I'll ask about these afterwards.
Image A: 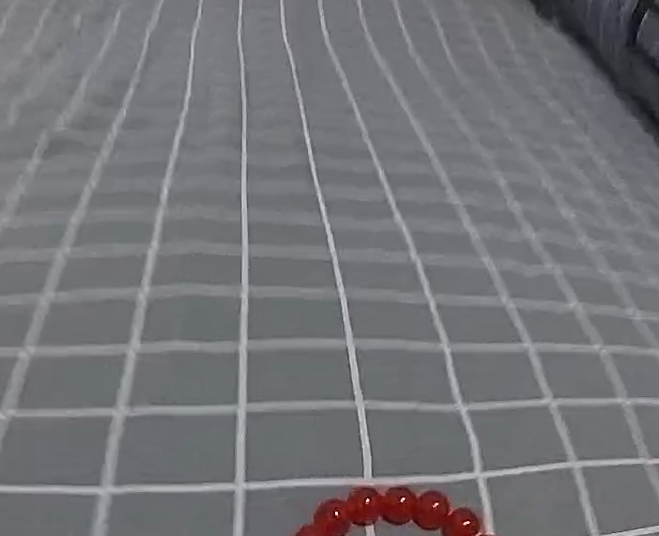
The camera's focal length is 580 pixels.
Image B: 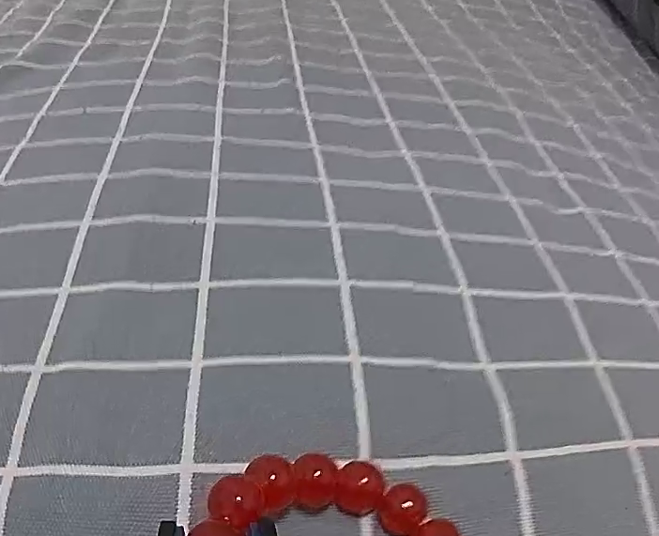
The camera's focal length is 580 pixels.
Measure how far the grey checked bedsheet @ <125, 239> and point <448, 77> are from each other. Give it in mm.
Point <448, 77> lies at a distance from the grey checked bedsheet @ <125, 239> of about 285 millimeters.
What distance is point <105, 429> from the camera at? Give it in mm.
The camera is separated from point <105, 429> by 147 millimeters.
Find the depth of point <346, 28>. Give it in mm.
The camera is separated from point <346, 28> by 451 millimeters.
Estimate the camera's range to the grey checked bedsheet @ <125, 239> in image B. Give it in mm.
The depth of the grey checked bedsheet @ <125, 239> in image B is 211 millimeters.
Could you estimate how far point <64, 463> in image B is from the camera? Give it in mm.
In camera coordinates, point <64, 463> in image B has a depth of 136 millimeters.
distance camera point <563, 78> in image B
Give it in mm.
The z-distance from the camera to point <563, 78> in image B is 470 millimeters.
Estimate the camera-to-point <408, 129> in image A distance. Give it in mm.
Relative to the camera, point <408, 129> in image A sits at a depth of 487 millimeters.
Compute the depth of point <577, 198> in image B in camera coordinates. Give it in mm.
Point <577, 198> in image B lies at roughly 307 millimeters from the camera.
